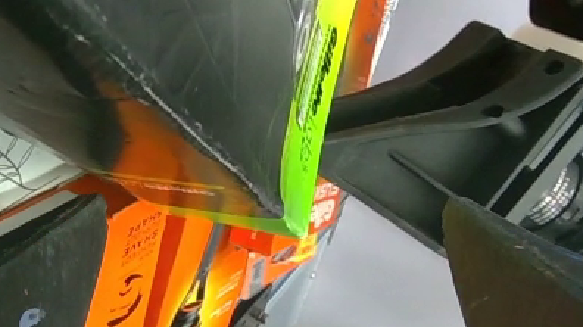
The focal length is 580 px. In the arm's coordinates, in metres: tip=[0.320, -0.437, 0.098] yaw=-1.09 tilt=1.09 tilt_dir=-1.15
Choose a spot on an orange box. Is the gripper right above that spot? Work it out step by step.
Orange box: at (199, 268)
Spot straight below the gripper: (266, 207)
Gap right in the picture ≈ 0.023 m, ignoring height (the point only appears left of the landing spot because of the viewpoint)
Gap up in the picture ≈ -0.140 m
Picture right, in the arm's axes = (cos(yaw), sin(yaw)) = (cos(-1.09), sin(-1.09)) = (0.462, -0.887)
Picture up, in the arm's axes = (-sin(yaw), cos(yaw)) = (0.887, 0.462)
Move = gap right · picture right + gap up · picture up = 0.023 · (0.462, -0.887) + (-0.140) · (0.887, 0.462) = (-0.114, -0.085) m
Goal = tip + move = (0.320, -0.437) + (-0.114, -0.085) = (0.206, -0.522) m
Distance to move = √((-0.114)² + (-0.085)²) = 0.142 m
Lined up (within 0.02 m)? 0.142 ≥ 0.02, so no
